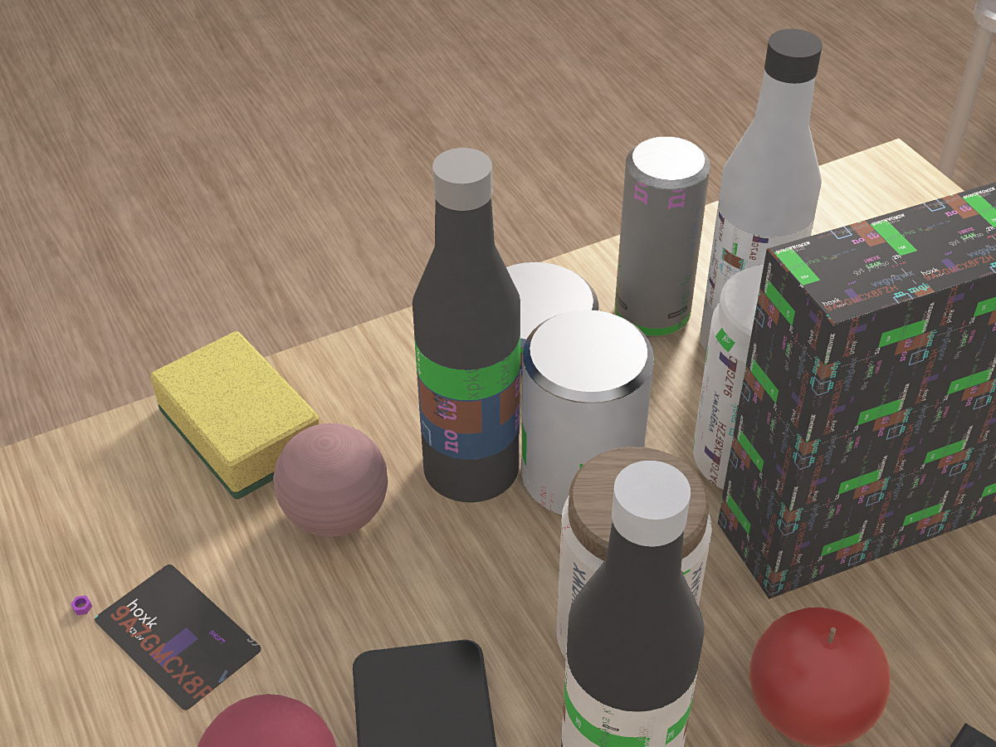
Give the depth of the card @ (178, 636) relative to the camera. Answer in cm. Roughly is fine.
From where the picture was taken, the card @ (178, 636) is about 75 cm away.
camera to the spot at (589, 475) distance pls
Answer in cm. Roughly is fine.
From the look of it, the spot at (589, 475) is 67 cm from the camera.
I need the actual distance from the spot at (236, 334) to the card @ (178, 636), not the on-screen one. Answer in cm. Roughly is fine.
Taking depth into account, the spot at (236, 334) and the card @ (178, 636) are 21 cm apart.
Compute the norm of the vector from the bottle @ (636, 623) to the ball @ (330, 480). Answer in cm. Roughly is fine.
The segment joining the bottle @ (636, 623) and the ball @ (330, 480) has a length of 25 cm.
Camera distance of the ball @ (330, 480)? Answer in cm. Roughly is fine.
Along the camera's viewing axis, the ball @ (330, 480) is 75 cm out.
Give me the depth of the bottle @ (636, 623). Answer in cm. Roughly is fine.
The distance from the camera to the bottle @ (636, 623) comes out to 56 cm.
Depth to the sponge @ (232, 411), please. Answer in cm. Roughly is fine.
The camera is separated from the sponge @ (232, 411) by 82 cm.
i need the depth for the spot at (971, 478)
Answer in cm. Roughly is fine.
Looking through the camera, the spot at (971, 478) is about 76 cm away.
